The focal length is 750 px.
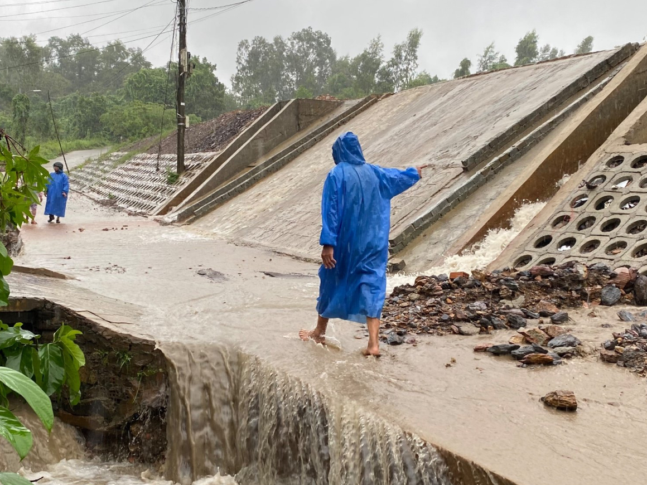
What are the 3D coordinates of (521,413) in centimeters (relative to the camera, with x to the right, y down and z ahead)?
(109, 95, 414)

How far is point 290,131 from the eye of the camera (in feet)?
68.2

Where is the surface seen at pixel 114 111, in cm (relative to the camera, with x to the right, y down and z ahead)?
(-1190, -747, 4253)

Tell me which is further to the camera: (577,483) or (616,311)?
(616,311)

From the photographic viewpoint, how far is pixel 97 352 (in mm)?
5602

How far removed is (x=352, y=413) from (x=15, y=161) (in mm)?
2369

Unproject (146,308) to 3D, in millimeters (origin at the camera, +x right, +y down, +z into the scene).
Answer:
(-1649, 617, 6929)

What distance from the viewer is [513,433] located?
12.5 feet

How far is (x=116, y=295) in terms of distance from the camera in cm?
756

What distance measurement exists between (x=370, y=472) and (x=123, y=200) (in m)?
19.9

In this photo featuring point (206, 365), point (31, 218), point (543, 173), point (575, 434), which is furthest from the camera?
point (543, 173)

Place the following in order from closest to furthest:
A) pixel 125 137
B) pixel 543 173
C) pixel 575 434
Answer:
pixel 575 434 → pixel 543 173 → pixel 125 137

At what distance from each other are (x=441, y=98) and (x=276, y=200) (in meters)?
4.67

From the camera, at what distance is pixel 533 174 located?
9.58 metres

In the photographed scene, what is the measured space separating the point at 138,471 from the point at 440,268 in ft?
14.9

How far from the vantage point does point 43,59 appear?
70281 mm

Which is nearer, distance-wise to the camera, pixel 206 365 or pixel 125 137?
pixel 206 365

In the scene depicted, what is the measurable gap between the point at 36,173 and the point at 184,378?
302 cm

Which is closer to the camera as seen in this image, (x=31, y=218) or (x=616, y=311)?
(x=31, y=218)

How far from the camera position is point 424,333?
6158 mm

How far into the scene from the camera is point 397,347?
5.73 metres

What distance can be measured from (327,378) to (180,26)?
1741 centimetres

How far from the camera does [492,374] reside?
4.97 metres
